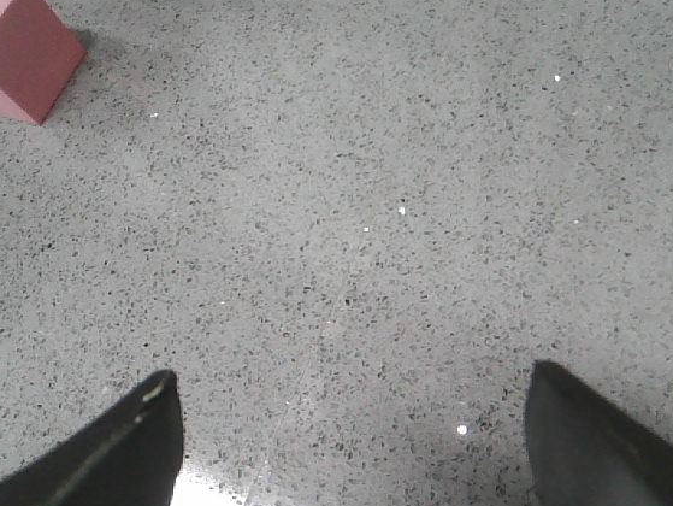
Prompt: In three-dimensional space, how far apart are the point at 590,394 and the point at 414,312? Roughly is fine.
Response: That's roughly 18cm.

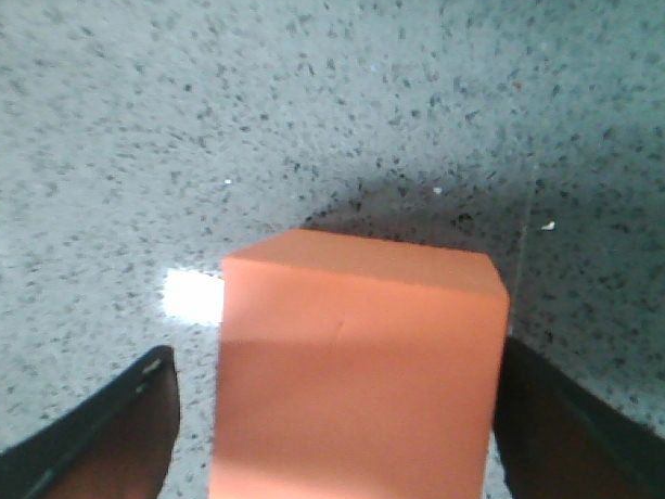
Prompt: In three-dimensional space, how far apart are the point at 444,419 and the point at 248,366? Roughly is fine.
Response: That's roughly 4cm.

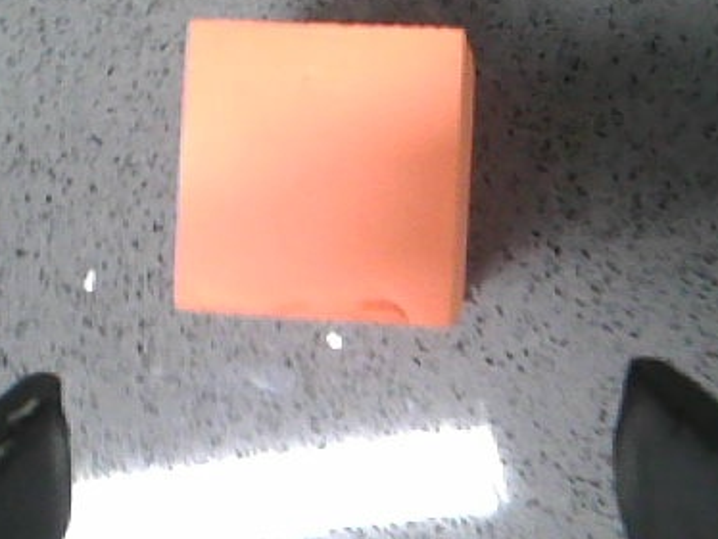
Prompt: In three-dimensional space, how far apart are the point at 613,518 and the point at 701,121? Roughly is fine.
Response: That's roughly 10cm.

